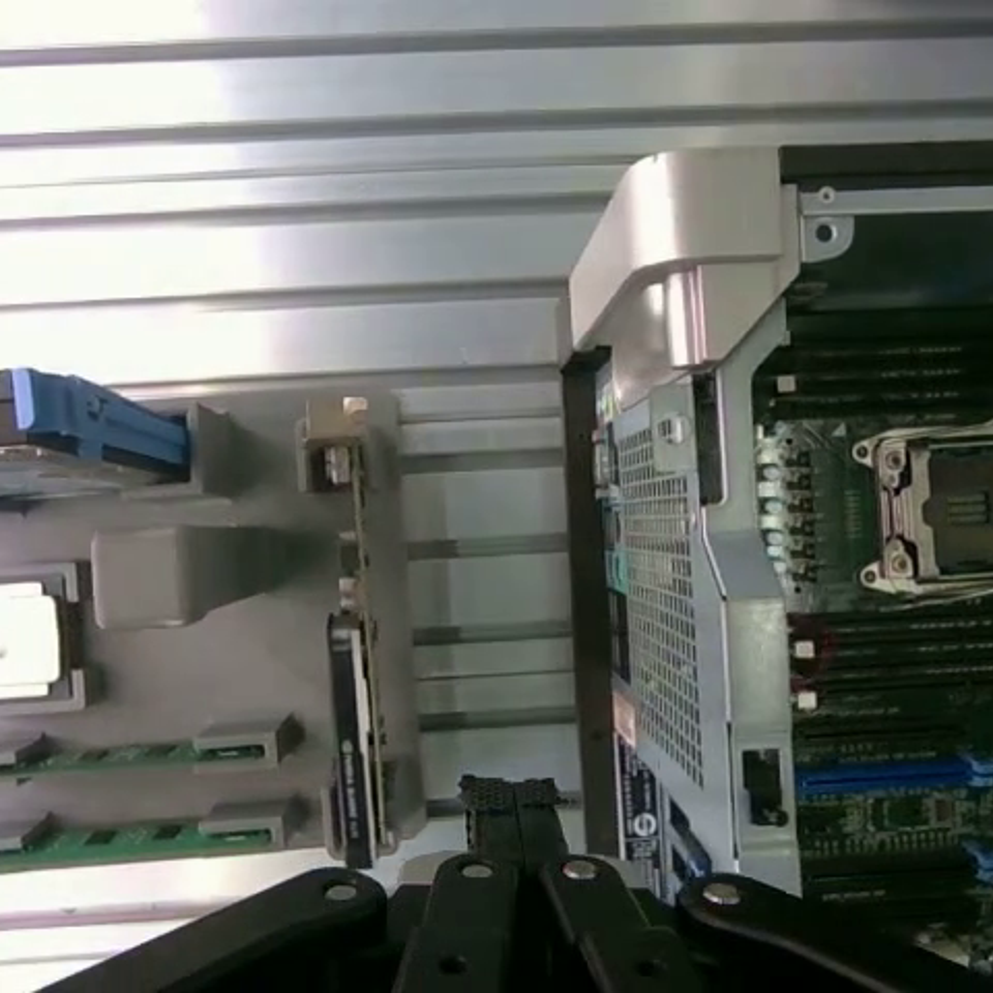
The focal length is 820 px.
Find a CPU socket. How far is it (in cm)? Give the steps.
Location: (971, 495)
Opposite edges: (961, 427), (972, 592)
Size in pixels = √((972 − 961)² + (592 − 427)²) = 165 px
Actual size ≈ 7.4 cm
Distance from the camera = focal length × actual size / size in pixels = 820 × 7.4 / 165 = 36.8 cm
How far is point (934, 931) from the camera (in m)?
0.358
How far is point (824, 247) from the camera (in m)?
0.217
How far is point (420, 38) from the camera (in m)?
0.382
